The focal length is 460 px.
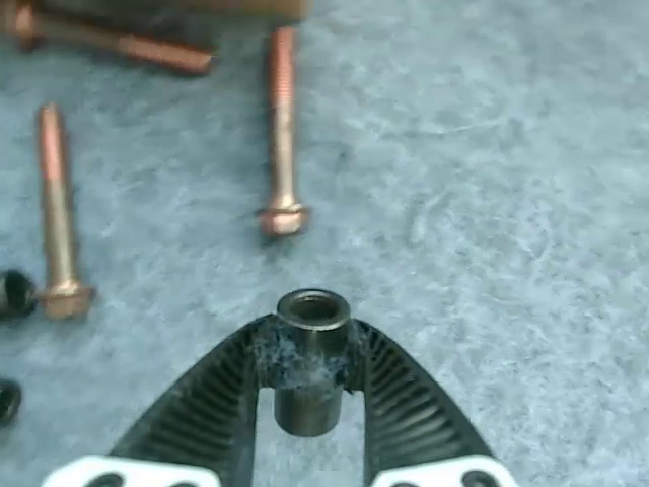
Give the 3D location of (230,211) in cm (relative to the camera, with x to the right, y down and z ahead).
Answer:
(-4.1, -1.2, 17.5)

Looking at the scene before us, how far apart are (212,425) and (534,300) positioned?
13.5 cm

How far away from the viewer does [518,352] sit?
6.93 inches

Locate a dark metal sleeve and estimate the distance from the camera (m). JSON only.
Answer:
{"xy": [309, 391], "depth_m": 0.109}

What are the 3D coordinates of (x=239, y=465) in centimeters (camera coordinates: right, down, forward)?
(-1.7, 3.9, 8.0)

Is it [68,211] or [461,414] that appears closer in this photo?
[461,414]

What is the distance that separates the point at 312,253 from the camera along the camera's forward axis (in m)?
0.175

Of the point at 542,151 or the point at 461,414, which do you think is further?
the point at 542,151

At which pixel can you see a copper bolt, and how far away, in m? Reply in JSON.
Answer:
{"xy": [281, 122], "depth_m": 0.167}

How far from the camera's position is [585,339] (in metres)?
0.177

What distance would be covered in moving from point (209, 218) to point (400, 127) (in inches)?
3.20

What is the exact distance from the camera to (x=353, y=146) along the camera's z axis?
0.176 metres

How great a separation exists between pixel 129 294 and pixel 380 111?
0.119 meters

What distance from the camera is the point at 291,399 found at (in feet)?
0.363

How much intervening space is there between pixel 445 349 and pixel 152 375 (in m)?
0.112

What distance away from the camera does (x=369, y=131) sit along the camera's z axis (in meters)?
0.176

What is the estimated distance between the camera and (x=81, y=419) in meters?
0.172

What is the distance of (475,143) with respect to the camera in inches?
6.97
